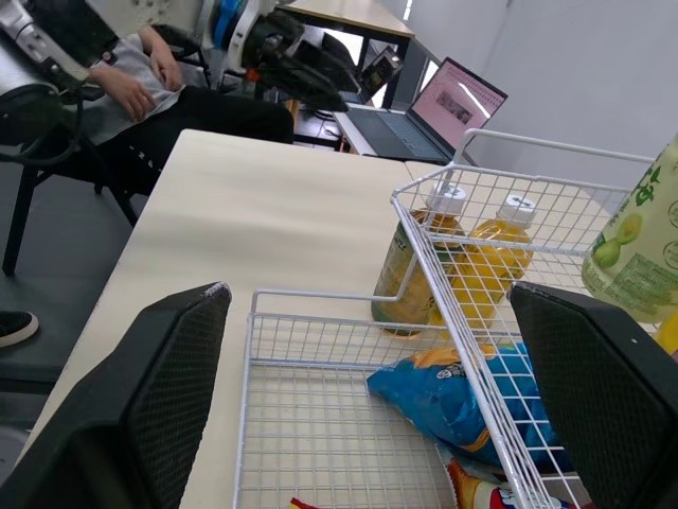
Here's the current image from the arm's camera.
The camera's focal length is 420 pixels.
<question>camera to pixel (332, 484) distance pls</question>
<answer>Approximately 11.0 inches.</answer>
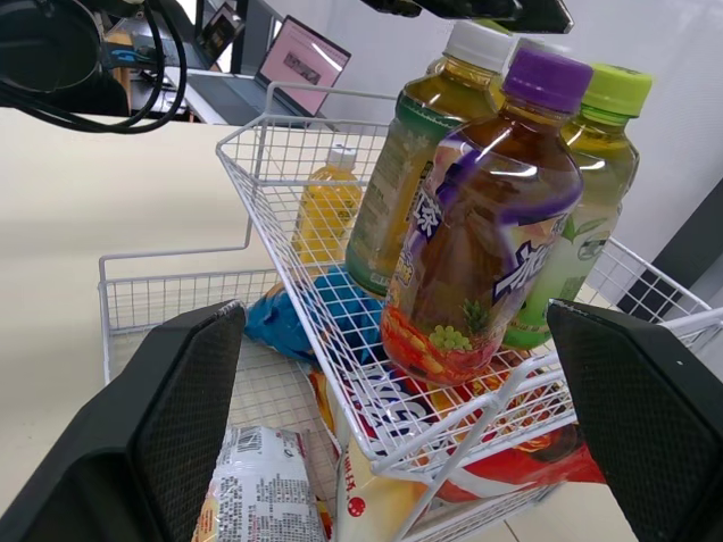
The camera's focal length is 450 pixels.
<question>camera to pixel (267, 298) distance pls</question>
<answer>Approximately 14.7 inches.</answer>
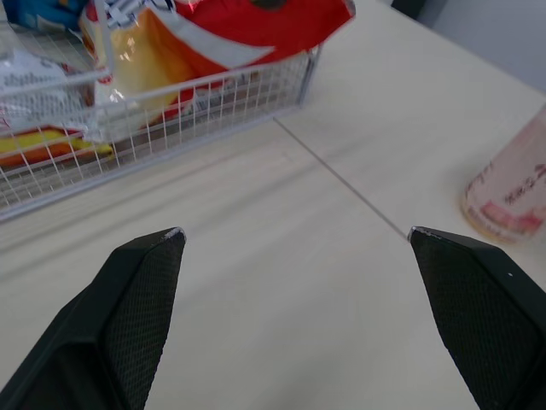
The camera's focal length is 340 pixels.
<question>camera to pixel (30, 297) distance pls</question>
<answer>Approximately 7.8 inches.</answer>
